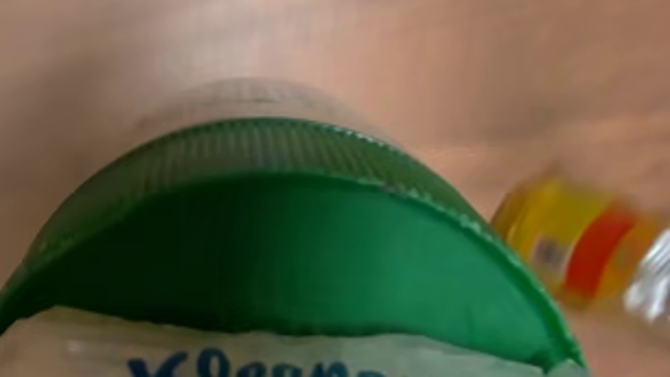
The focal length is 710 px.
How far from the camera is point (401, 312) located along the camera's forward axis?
0.249 ft

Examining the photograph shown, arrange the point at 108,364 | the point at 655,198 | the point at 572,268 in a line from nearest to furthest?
1. the point at 108,364
2. the point at 572,268
3. the point at 655,198

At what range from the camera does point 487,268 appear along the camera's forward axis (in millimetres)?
77

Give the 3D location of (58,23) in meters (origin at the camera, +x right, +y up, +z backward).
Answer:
(-0.139, 0.083, -0.341)

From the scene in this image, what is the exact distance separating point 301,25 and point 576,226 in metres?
0.169

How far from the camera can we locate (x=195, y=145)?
8.2cm

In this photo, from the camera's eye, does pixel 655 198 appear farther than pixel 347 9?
Yes

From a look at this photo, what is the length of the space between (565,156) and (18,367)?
0.395m

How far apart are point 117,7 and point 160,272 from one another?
0.308m

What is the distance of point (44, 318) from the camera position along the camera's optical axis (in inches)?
2.76

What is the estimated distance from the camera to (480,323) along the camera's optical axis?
0.256 feet

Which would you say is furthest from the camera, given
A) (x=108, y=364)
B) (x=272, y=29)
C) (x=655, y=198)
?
(x=655, y=198)

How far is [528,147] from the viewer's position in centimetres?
41.6

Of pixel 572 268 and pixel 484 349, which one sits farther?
pixel 572 268

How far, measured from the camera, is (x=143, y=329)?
0.229ft

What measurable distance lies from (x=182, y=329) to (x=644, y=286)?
0.897ft

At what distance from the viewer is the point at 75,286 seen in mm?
72

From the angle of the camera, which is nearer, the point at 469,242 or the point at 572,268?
the point at 469,242

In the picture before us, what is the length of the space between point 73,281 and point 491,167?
359 millimetres

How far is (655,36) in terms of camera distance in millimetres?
425

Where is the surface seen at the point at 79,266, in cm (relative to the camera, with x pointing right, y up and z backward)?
(-2.6, -0.8, -7.1)

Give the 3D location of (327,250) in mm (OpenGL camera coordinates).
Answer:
(-1, -6, -74)

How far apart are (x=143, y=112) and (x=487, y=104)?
0.618 ft
